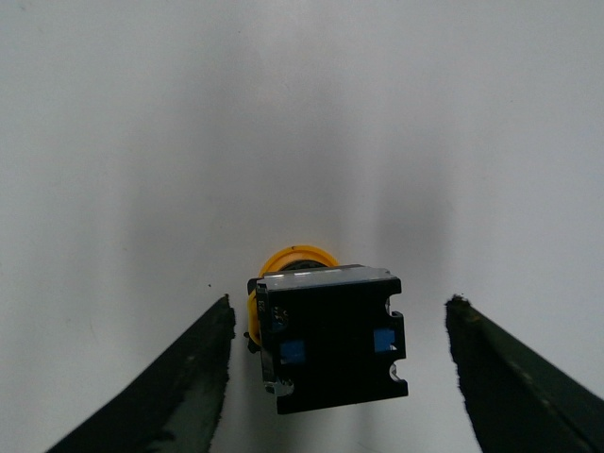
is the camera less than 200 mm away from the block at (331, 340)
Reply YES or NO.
YES
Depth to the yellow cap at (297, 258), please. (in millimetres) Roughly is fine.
158 mm
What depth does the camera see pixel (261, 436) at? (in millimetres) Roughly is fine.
161 mm
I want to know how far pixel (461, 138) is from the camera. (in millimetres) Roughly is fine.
177 mm
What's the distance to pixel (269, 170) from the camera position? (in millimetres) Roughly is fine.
164 mm
